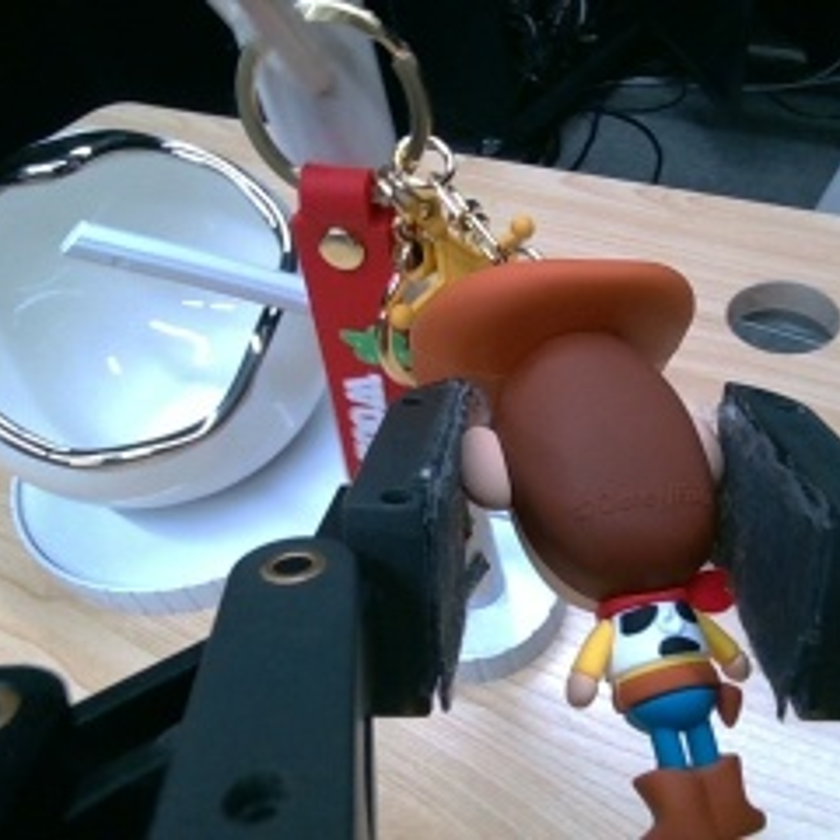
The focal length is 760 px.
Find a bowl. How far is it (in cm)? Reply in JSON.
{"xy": [131, 383], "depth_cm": 30.8}
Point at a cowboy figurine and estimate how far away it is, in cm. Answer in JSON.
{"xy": [589, 456], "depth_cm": 9.5}
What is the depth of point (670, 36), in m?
1.743
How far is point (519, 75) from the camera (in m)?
1.588
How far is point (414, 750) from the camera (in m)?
0.232
